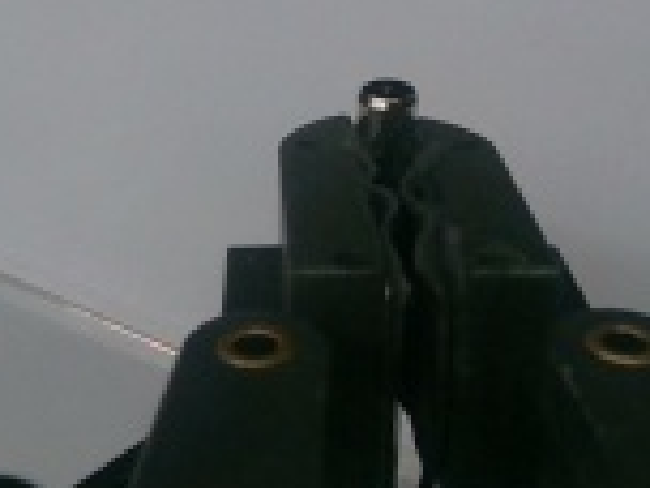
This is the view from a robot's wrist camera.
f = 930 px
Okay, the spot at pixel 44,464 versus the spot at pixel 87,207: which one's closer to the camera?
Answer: spot at pixel 44,464
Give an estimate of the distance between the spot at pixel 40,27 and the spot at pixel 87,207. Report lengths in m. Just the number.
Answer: 0.060
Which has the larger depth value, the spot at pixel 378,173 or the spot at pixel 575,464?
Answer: spot at pixel 378,173
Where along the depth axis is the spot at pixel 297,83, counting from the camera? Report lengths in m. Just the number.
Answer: 0.188
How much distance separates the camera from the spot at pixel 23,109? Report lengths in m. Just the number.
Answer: 0.202
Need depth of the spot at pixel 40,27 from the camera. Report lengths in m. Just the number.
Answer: 0.216
